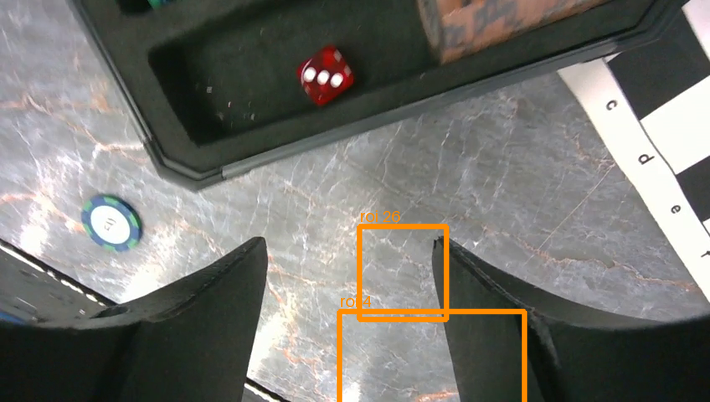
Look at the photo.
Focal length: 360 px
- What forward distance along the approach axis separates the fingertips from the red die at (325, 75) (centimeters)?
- 4.5 cm
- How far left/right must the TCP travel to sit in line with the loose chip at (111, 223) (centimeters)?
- 15.8 cm to the left
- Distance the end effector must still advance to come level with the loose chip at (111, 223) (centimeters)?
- 5.8 cm
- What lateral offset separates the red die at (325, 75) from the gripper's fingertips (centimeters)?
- 0.9 cm to the left
